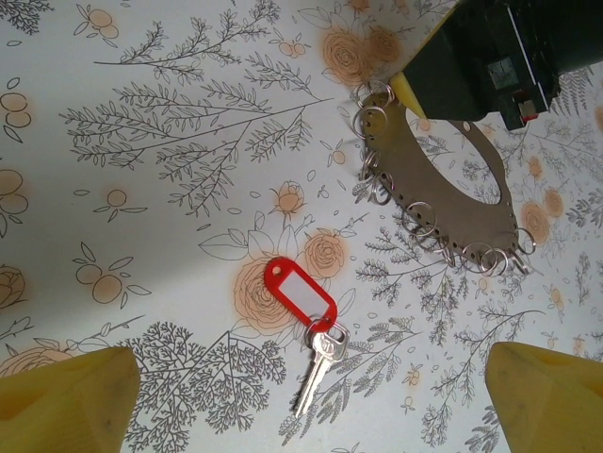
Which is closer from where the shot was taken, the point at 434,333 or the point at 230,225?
the point at 230,225

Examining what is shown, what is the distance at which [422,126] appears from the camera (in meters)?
0.281

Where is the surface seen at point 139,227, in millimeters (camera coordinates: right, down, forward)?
(-79, 0, 175)

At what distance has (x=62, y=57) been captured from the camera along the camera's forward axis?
0.174m

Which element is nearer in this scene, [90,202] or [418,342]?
[90,202]

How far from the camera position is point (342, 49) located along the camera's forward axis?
0.259 meters

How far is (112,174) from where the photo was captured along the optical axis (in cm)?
17.4

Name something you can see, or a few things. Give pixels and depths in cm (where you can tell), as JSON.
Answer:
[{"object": "red oval tag", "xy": [300, 294], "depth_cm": 20.3}, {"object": "keyring", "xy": [419, 165]}, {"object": "keys", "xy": [320, 363], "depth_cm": 20.3}]

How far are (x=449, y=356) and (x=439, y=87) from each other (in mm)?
175

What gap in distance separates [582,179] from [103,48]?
1.444 feet

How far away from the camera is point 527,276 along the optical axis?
304 millimetres

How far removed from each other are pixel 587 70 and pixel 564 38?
35.2cm

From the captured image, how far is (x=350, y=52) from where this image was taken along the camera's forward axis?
26.2 cm

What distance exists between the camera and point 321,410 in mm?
199

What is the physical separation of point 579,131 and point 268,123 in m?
0.371

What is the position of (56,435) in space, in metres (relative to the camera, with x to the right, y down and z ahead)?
(-0.045, 0.038, 0.066)

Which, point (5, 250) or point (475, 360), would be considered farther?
point (475, 360)

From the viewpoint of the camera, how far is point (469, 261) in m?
0.275
